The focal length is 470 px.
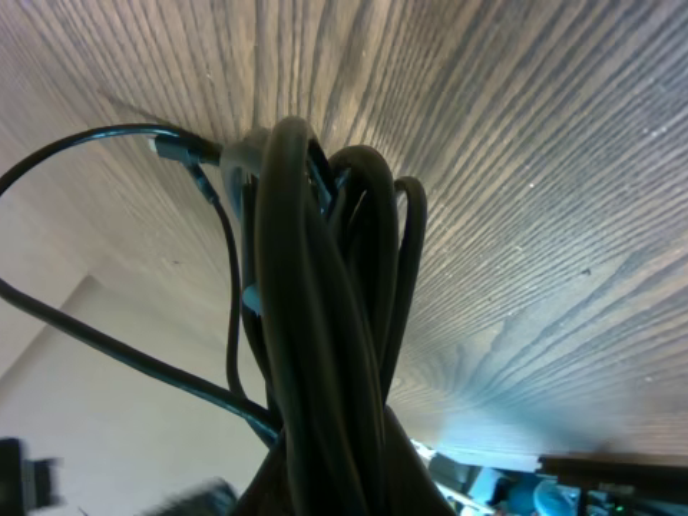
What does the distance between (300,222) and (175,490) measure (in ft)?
3.07

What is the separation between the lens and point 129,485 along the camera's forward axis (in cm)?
83.7

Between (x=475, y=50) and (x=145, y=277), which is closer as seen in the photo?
(x=475, y=50)

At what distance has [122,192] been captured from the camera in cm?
37.2

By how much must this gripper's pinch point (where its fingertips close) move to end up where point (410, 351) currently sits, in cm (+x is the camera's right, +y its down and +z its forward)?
(5.4, 4.6, 30.1)

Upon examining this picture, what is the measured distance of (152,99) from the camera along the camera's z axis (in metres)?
0.23

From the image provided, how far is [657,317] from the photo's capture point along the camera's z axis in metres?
0.19

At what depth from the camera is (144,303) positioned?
89.1 cm

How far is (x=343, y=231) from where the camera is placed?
10.0cm

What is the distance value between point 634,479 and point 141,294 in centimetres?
74.8

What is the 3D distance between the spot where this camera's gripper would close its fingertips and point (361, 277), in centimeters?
3.0

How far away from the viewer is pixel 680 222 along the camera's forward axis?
0.14 m

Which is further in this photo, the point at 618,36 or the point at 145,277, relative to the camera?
the point at 145,277

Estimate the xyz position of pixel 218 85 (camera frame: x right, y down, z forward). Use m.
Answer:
(-0.052, -0.071, 0.193)

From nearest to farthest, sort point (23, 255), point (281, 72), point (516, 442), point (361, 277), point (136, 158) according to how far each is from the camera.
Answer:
point (361, 277) → point (281, 72) → point (136, 158) → point (516, 442) → point (23, 255)

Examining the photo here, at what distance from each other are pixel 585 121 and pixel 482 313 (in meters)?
0.15

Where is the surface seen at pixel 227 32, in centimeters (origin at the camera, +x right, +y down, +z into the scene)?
(-4.1, -7.9, 16.4)

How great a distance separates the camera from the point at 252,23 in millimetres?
154

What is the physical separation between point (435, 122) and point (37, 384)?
96.7cm

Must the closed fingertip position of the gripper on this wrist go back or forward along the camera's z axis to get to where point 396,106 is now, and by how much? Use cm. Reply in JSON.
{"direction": "forward", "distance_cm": 6.3}

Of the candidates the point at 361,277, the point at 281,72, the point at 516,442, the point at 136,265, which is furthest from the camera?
the point at 136,265

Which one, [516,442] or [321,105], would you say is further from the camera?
[516,442]

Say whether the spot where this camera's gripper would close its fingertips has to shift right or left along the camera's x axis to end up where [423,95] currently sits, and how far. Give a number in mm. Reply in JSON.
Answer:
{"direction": "right", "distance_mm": 23}

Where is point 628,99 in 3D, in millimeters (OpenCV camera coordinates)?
(74, -41, 118)

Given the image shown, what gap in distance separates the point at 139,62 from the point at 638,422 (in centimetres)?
36.2

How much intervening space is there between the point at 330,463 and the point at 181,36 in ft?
0.56

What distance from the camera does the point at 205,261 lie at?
0.44m
